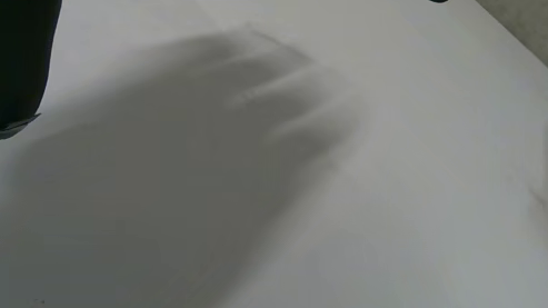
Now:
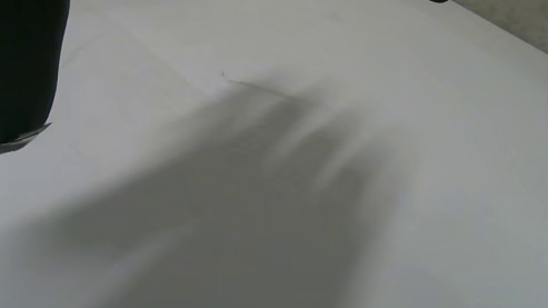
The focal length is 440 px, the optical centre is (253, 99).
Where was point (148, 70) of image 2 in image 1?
[174, 2]
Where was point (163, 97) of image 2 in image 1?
[185, 31]
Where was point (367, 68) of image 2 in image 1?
[375, 42]
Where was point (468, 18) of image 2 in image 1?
[477, 12]
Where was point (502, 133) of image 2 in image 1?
[485, 129]
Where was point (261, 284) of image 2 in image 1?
[253, 216]
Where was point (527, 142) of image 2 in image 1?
[505, 141]
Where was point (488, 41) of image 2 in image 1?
[491, 39]
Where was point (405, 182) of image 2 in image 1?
[390, 154]
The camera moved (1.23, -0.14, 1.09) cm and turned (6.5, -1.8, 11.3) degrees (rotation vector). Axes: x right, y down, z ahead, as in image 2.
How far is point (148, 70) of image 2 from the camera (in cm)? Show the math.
In image 1: (174, 2)
Lens distortion: small
Without the rotation = (174, 2) rotated by (-6.5, 1.8, -11.3) degrees = (177, 69)
Disparity in x = 177 - 148 = 29 px
Pixels from centre = 177 - 253 = -76 px
Depth = (focal length · move right - pixels from centre · move ahead) / disparity = (440 · 1.23 - (-76) · 1.09) / 29 = (541.2 - (-82.84)) / 29 = 624.04 / 29 = 21.5 cm
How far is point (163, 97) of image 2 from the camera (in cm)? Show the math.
In image 1: (185, 31)
Lens distortion: small
Without the rotation = (185, 31) rotated by (-6.5, 1.8, -11.3) degrees = (193, 94)
Disparity in x = 193 - 163 = 30 px
Pixels from centre = 193 - 253 = -60 px
Depth = (focal length · move right - pixels from centre · move ahead) / disparity = (440 · 1.23 - (-60) · 1.09) / 30 = (541.2 - (-65.4)) / 30 = 606.6 / 30 = 20.2 cm
